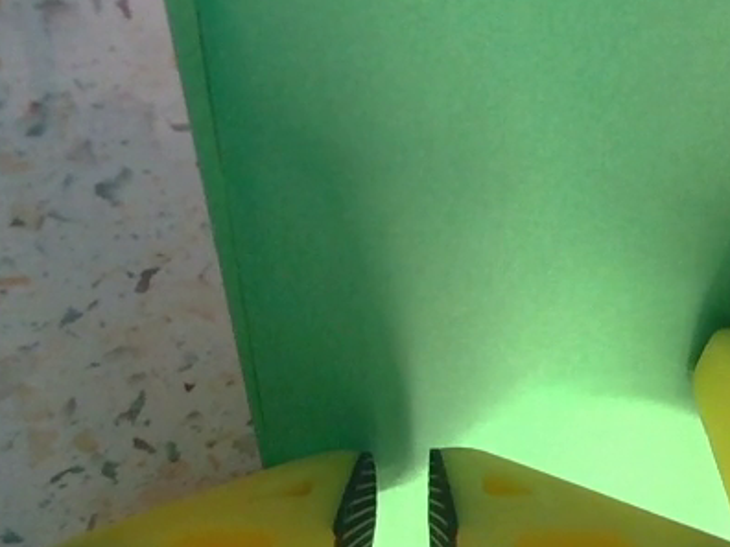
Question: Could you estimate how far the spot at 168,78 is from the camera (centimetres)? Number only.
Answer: 6.1

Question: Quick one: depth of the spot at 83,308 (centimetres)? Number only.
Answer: 6.6

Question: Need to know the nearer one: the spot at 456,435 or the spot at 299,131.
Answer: spot at 299,131

